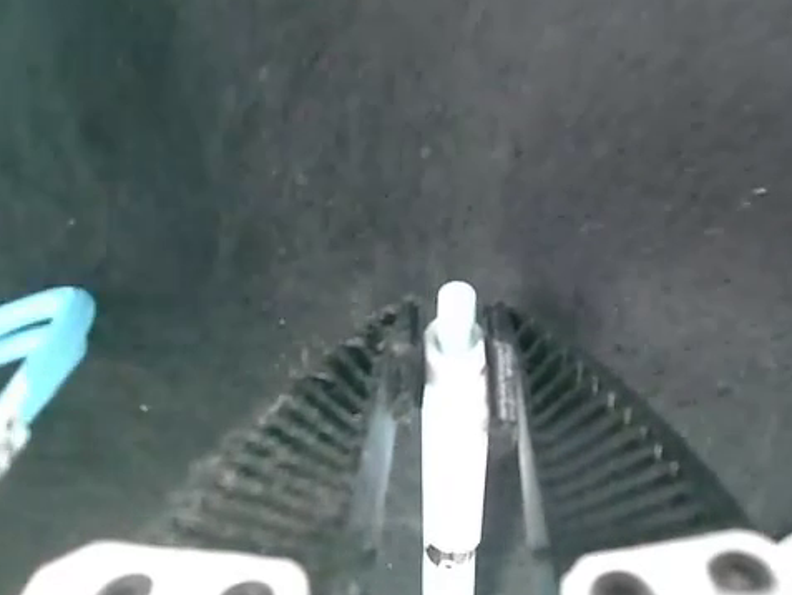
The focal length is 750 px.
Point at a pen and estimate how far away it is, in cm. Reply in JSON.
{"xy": [455, 406], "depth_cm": 12.5}
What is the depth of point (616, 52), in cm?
13.0
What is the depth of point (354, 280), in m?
0.151
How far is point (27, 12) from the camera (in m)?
0.131
